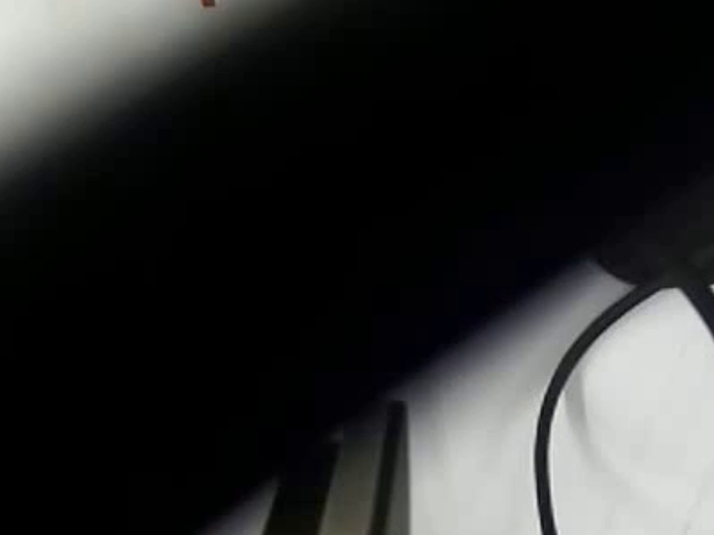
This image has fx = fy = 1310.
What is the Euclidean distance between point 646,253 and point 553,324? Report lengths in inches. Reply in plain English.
They're about 1.1 inches apart.
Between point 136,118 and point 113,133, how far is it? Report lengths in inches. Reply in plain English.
~0.3 inches
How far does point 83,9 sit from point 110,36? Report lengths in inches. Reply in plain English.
About 0.3 inches apart.
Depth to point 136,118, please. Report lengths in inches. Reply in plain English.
The camera is 12.8 inches from point 136,118.
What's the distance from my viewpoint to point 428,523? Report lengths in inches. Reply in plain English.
Looks like 13.0 inches.
